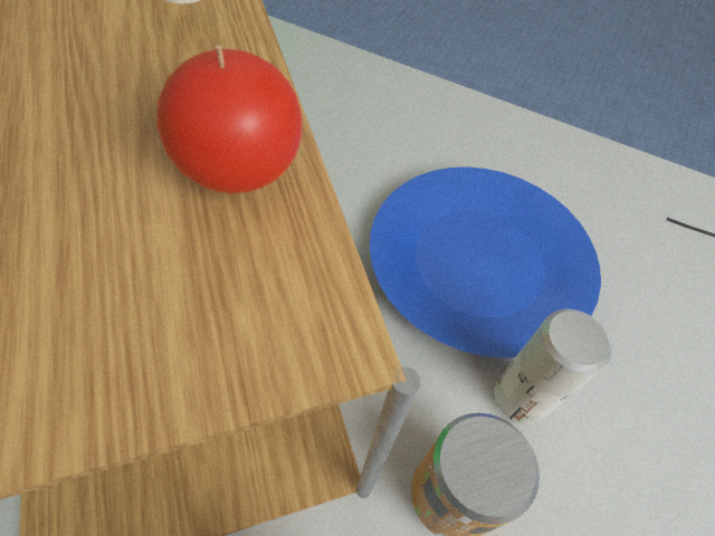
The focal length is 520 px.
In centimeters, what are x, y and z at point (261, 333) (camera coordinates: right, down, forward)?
(-4.5, 3.1, 24.1)

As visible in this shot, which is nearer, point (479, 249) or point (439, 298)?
point (439, 298)

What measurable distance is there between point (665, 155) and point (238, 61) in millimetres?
2024

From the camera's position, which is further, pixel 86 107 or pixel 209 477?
pixel 209 477

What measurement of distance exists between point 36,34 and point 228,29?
0.129 metres

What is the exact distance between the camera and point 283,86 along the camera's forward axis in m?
0.253

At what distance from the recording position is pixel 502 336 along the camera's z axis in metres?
0.519

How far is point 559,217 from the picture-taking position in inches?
23.85

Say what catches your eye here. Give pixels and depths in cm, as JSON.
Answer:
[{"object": "plate", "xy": [482, 258], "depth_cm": 58.3}, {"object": "can", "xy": [475, 477], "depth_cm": 34.9}]

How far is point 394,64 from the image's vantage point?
779 millimetres

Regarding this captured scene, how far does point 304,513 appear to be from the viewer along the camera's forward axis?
43.0 centimetres

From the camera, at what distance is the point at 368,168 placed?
655 millimetres

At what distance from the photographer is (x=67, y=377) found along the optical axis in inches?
8.78

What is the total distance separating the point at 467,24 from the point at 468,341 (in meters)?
2.122

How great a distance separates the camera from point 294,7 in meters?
2.241

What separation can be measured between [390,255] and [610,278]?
25.3cm

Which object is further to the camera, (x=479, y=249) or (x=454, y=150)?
(x=454, y=150)

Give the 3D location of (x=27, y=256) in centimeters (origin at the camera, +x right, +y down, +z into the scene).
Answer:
(-16.4, -0.6, 25.6)
